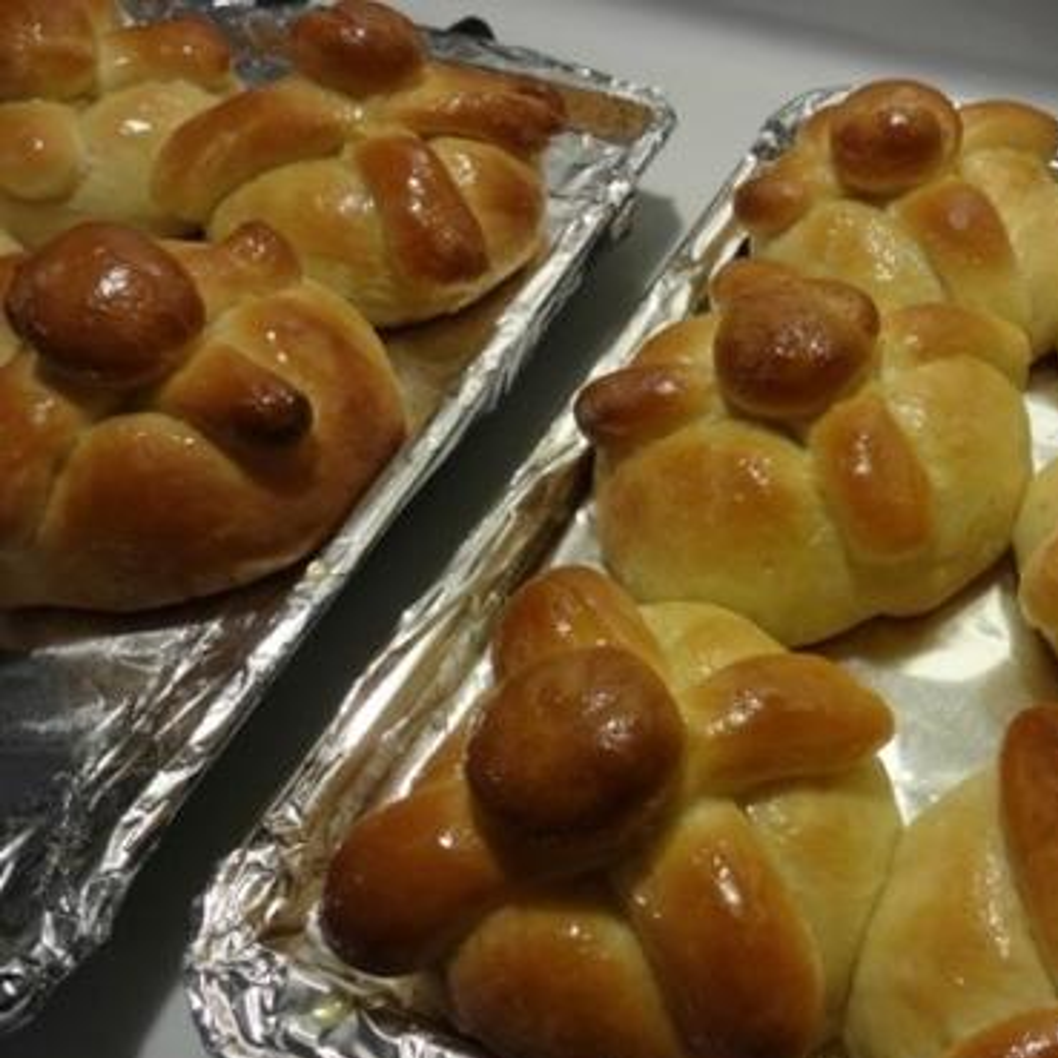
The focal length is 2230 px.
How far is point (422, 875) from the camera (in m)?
0.421
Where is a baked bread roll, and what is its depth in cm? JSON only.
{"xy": [632, 850], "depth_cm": 42.0}
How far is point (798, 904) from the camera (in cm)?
42.6
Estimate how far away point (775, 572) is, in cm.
48.0
